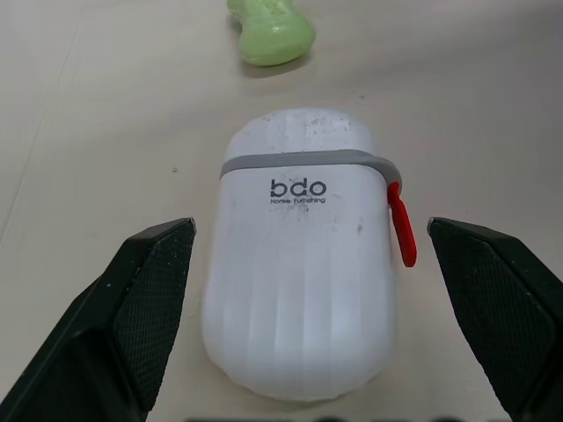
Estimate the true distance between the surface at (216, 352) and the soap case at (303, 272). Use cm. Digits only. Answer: 4
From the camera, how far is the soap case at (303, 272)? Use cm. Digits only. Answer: 12
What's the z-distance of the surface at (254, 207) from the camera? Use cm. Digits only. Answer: 13
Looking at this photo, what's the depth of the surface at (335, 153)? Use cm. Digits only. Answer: 14
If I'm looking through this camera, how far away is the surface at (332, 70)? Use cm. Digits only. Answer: 24
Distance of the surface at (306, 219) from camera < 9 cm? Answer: no
